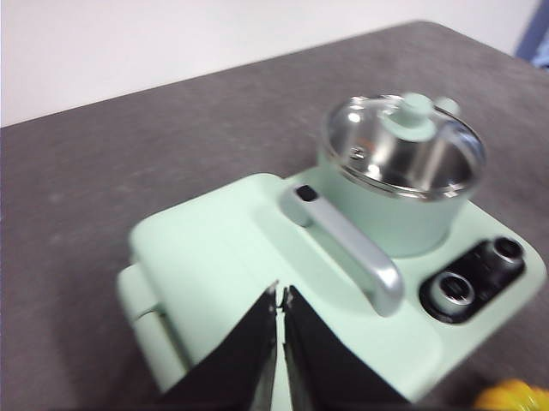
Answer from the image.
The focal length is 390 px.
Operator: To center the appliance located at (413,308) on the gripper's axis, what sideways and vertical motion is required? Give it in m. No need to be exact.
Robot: right 0.10 metres, down 0.12 metres
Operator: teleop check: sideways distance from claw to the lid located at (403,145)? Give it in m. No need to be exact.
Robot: right 0.11 metres
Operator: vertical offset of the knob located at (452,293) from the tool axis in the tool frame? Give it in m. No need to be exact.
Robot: down 0.12 metres
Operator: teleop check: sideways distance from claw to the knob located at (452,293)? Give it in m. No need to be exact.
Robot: right 0.15 metres
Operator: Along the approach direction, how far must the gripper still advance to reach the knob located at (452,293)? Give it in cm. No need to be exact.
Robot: roughly 19 centimetres
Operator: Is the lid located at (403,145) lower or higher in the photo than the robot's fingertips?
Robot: higher
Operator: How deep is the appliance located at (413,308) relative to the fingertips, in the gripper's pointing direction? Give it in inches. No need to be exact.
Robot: roughly 6 inches
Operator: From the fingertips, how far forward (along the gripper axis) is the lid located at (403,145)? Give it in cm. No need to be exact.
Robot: roughly 25 centimetres
